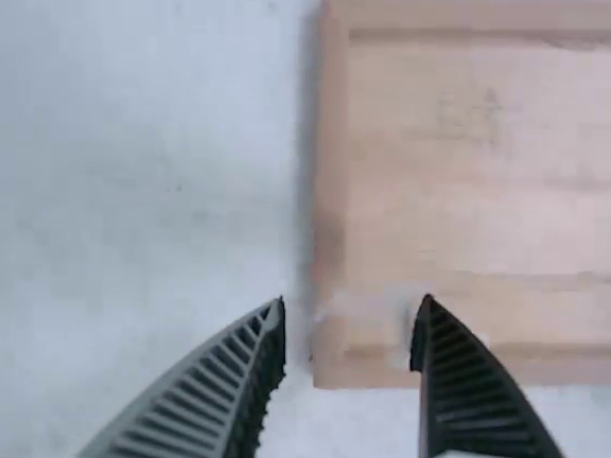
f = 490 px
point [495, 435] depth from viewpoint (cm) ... 8.4
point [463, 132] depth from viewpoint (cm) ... 15.4
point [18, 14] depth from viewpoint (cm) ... 14.7
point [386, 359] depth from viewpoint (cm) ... 16.4
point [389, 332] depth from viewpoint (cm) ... 16.3
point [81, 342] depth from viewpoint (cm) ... 16.3
